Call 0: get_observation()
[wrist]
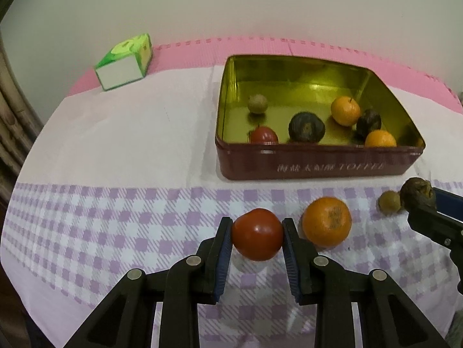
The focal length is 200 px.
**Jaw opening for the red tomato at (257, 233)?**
Somewhere near 1.2 inches.

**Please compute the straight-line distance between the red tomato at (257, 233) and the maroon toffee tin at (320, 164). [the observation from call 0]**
About 4.0 inches, straight-line.

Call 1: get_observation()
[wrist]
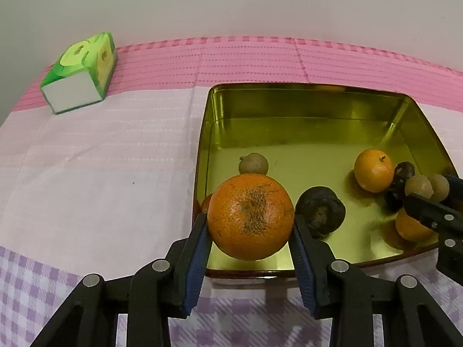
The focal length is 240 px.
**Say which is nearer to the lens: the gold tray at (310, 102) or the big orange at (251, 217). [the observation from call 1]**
That's the big orange.

